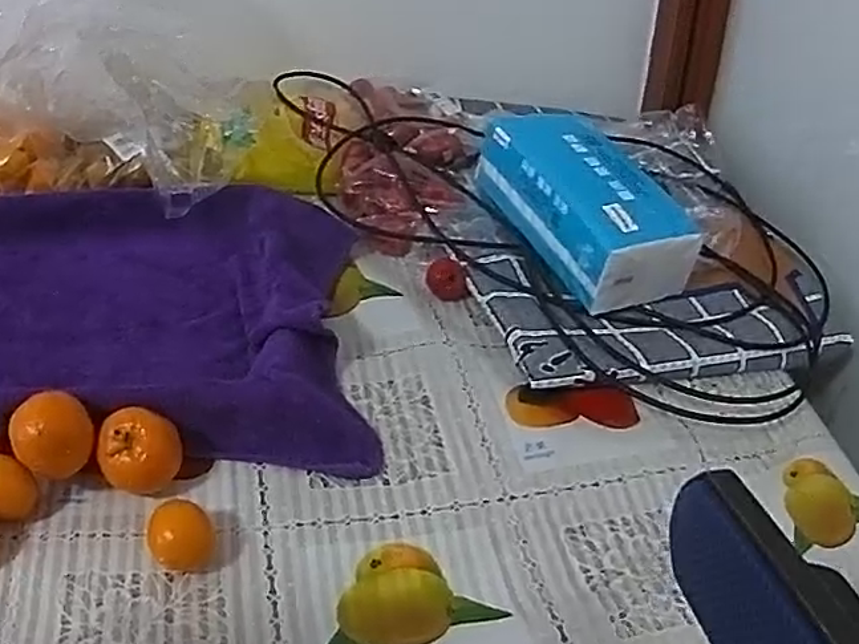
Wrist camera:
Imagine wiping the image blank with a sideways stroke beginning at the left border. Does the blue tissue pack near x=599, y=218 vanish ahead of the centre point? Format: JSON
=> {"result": "no"}
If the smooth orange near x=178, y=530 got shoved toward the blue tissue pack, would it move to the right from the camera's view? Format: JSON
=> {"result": "yes"}
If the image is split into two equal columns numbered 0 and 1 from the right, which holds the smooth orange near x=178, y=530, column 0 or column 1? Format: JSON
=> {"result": "column 1"}
